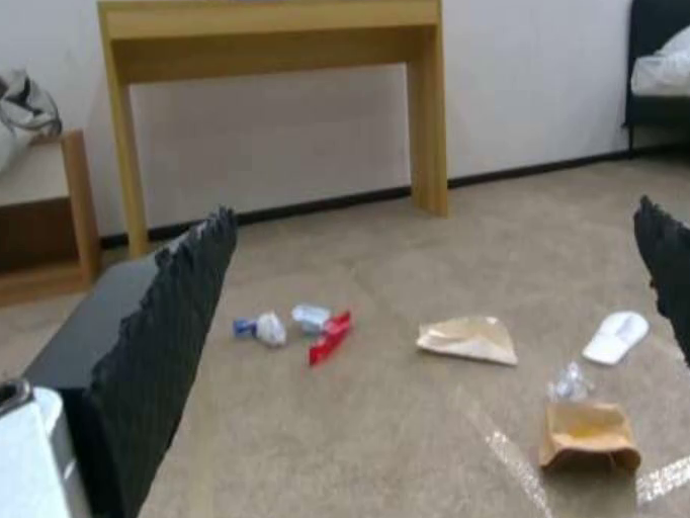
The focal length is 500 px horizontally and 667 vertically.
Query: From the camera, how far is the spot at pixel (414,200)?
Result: 2.61 m from the camera.
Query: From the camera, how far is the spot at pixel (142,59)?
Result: 2.14 m from the camera.
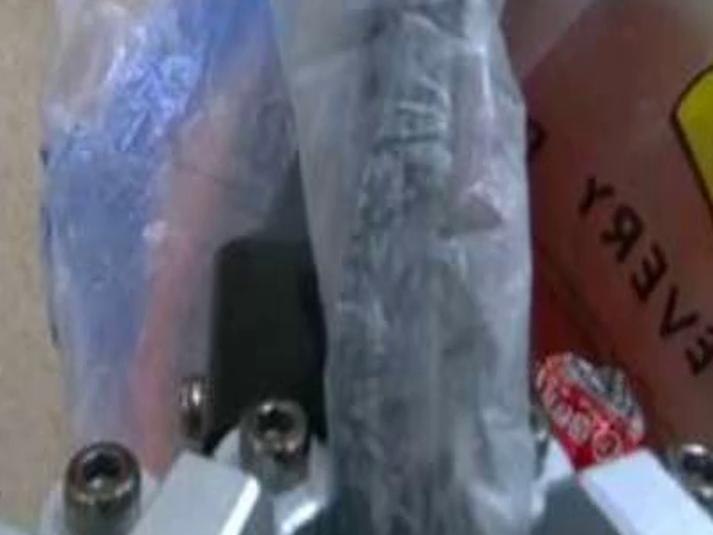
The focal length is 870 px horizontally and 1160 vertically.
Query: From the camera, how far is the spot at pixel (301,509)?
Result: 0.10 m from the camera.
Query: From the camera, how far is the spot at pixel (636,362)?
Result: 0.26 m from the camera.
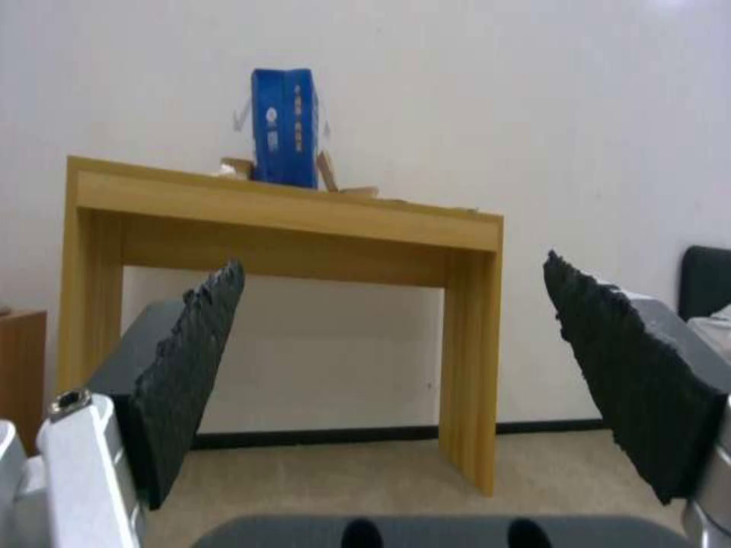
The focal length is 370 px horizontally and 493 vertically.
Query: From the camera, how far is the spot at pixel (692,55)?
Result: 2.19 m from the camera.
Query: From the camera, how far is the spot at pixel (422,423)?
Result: 1.75 m from the camera.
